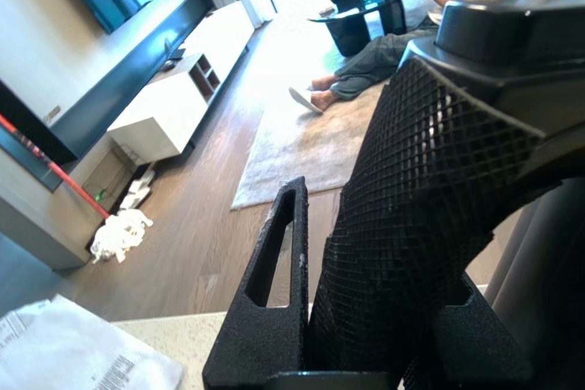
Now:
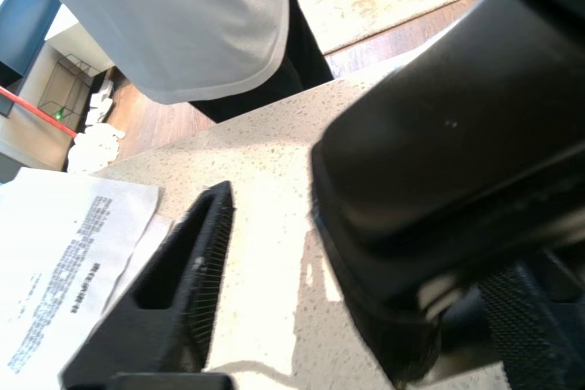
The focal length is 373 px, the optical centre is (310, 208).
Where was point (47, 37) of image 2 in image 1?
[109, 128]
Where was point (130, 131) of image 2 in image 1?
[159, 221]
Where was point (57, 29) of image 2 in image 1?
[122, 123]
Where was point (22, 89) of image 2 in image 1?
[73, 169]
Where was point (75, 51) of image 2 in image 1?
[130, 142]
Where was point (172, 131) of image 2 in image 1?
[197, 229]
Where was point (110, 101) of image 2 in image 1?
[147, 189]
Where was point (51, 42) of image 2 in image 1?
[111, 133]
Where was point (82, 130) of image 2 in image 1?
[115, 212]
